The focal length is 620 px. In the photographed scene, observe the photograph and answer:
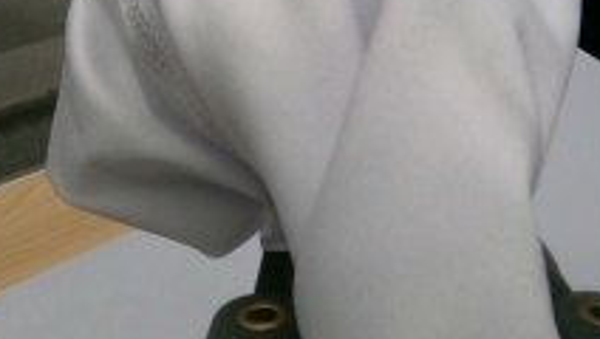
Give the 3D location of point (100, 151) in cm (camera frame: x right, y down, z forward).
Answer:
(-3.2, -0.3, 10.0)

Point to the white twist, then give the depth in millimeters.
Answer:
(428, 312), 66 millimeters

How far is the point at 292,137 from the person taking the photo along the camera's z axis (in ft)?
0.261

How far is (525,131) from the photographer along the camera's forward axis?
75mm

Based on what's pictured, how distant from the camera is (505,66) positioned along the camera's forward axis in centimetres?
7.6

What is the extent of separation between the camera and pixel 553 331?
0.068 meters

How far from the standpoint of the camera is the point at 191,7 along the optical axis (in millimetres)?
86

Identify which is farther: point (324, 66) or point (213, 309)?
point (213, 309)

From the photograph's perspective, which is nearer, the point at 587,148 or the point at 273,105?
the point at 273,105

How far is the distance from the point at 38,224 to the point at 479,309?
1.221 ft

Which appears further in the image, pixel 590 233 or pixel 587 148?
pixel 587 148

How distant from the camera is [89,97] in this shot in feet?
0.319

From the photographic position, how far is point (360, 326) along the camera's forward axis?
6.7cm

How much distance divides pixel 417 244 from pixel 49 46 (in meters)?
1.621

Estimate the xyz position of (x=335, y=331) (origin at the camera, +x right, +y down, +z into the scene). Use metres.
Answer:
(0.004, 0.018, 0.069)

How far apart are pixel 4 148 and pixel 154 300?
1087 mm

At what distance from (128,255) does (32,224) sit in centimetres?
8.0

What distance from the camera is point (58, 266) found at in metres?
0.344
